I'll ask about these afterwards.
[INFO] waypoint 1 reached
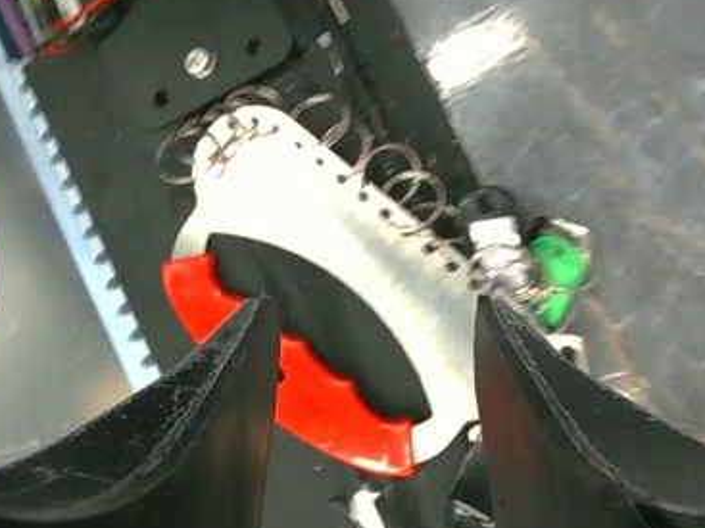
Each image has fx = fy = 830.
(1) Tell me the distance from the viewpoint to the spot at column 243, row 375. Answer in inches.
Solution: Maybe 4.7 inches.
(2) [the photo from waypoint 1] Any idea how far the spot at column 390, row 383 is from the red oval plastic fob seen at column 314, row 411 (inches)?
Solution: Roughly 1.2 inches.
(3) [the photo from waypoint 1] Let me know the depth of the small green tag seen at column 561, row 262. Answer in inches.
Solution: It's 11.0 inches away.
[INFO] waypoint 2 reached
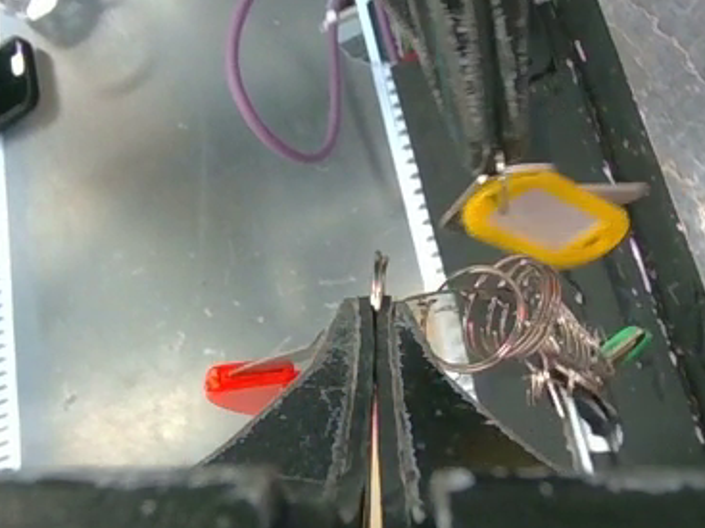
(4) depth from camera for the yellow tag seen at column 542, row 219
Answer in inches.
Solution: Around 6.4 inches.
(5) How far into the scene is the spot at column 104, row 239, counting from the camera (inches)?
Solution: Somewhere near 25.1 inches.
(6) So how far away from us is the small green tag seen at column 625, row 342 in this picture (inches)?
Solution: It's roughly 17.8 inches from the lens.
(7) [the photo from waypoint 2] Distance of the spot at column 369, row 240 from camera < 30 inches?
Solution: Yes
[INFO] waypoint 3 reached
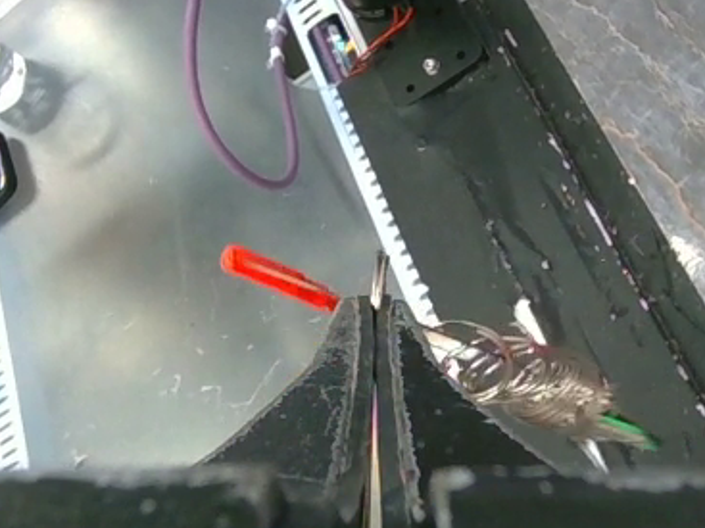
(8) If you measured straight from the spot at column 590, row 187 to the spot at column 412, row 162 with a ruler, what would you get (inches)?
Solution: About 4.6 inches.
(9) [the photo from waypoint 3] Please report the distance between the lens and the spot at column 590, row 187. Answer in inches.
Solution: 19.3 inches, roughly.
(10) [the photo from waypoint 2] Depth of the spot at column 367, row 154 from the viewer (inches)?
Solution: It's about 21.8 inches away.
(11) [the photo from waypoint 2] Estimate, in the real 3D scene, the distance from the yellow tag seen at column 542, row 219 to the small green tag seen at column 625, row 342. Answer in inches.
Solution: I get 12.4 inches.
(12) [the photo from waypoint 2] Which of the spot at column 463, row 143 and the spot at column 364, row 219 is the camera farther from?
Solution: It would be the spot at column 364, row 219.
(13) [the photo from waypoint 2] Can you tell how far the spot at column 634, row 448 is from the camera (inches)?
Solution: I'd say 17.4 inches.
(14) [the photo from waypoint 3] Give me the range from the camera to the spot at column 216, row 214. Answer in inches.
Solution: 24.3 inches, roughly.
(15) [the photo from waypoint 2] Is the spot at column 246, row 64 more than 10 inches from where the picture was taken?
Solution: Yes
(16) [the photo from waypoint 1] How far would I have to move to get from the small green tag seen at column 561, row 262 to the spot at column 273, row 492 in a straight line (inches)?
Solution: It comes to 5.4 inches.
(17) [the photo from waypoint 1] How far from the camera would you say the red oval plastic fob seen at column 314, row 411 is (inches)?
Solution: About 11.9 inches.
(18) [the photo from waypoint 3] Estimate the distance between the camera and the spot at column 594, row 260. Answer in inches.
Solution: The camera is 18.5 inches from the spot at column 594, row 260.
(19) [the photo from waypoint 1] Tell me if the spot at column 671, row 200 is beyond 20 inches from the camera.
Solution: No
